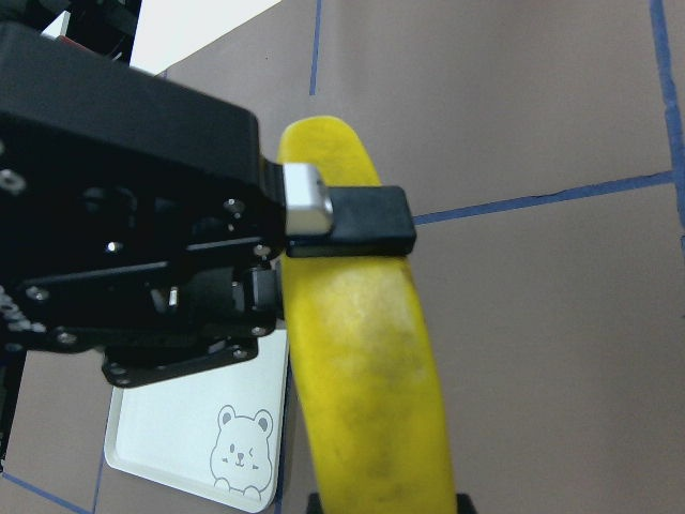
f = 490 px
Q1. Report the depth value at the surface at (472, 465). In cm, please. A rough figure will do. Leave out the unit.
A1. 42

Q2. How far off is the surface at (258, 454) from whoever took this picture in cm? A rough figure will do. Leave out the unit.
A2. 58

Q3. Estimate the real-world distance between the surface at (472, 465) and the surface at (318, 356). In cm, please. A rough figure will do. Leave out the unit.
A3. 34

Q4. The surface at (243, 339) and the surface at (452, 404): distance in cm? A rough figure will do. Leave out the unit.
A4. 31

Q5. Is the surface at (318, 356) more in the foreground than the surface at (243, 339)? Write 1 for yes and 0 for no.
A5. 1

